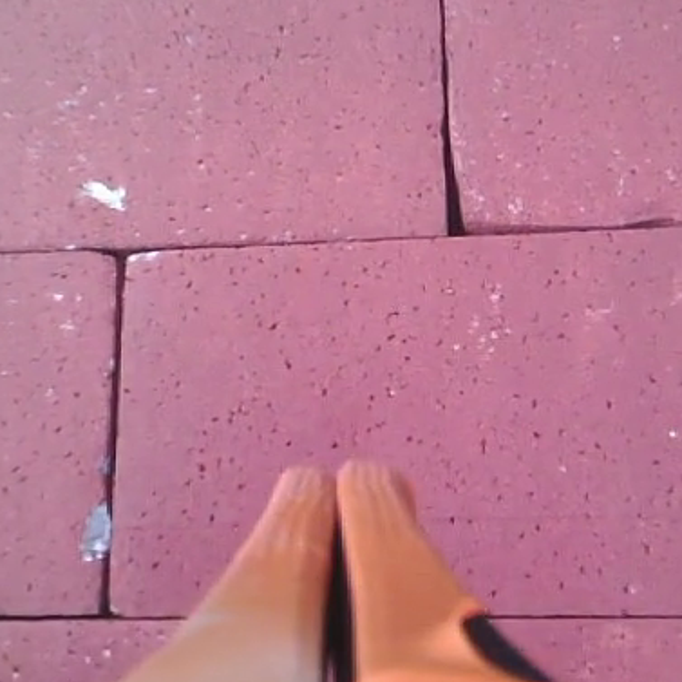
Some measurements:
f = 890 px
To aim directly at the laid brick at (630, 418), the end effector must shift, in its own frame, down.
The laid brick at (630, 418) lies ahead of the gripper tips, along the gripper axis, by 144mm.
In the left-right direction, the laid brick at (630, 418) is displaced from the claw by 91mm right.
